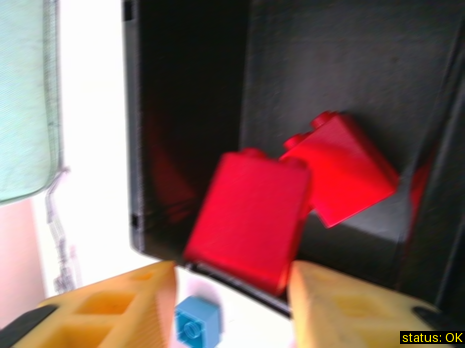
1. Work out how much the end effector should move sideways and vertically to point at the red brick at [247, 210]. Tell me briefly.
It needs 0.4 cm right and 1.8 cm up.
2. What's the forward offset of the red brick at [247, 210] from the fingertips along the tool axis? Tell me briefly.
Approx. 1.1 cm.
